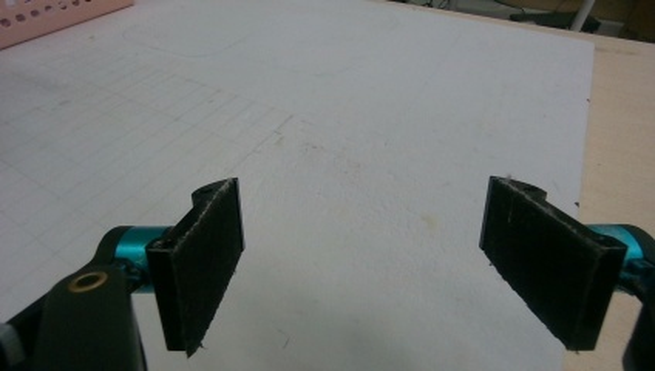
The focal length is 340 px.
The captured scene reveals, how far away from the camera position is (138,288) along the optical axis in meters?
0.073

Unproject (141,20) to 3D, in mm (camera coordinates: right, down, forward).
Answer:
(-232, -208, 418)

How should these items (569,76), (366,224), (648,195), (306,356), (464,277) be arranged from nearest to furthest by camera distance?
(306,356), (464,277), (366,224), (648,195), (569,76)

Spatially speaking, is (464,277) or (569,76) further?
(569,76)

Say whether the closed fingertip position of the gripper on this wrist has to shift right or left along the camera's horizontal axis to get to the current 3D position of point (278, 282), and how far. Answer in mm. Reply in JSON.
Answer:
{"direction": "left", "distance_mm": 32}

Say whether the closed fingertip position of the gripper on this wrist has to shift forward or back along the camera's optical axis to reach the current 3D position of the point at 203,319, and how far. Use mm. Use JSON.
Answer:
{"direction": "back", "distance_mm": 34}

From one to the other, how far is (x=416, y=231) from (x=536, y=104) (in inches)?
6.77

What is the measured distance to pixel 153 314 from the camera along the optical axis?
151 mm

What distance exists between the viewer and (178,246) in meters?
0.069

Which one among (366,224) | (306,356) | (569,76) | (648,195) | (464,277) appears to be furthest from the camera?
(569,76)

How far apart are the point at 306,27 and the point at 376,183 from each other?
0.843 ft

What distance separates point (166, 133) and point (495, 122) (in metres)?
0.248

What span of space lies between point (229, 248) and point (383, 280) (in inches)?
3.71

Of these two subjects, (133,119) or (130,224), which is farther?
(133,119)

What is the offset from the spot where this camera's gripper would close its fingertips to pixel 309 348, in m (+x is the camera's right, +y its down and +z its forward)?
(-0.016, 0.061, 0.031)

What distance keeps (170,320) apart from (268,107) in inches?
8.73

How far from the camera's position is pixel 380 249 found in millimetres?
177

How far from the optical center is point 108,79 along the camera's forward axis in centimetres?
31.3

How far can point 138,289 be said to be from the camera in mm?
74

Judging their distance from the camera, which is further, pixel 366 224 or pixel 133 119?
pixel 133 119

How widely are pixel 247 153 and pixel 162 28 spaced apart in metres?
0.273

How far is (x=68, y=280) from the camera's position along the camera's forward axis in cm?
6.3

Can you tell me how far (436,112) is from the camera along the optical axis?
0.262 meters

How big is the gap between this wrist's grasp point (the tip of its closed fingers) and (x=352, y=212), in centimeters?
8.2

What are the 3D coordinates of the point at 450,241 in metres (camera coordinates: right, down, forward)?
(0.066, 0.030, 0.179)

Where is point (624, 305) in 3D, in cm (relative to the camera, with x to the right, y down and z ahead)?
(13.8, 5.5, 15.4)

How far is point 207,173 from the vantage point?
21.9 cm
